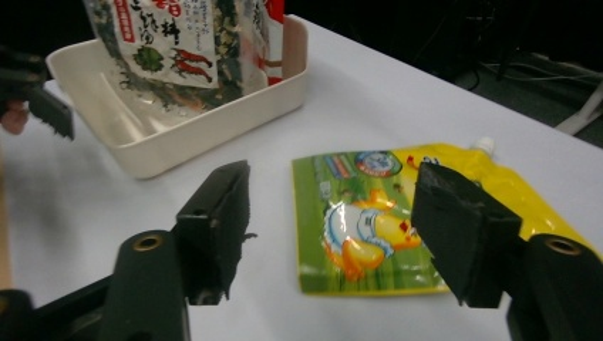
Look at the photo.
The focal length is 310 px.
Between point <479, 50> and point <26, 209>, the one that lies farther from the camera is point <479, 50>.
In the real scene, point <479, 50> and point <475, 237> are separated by 1958 mm, point to point.
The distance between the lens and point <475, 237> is 69 mm.
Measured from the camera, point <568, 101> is 1471 mm away.
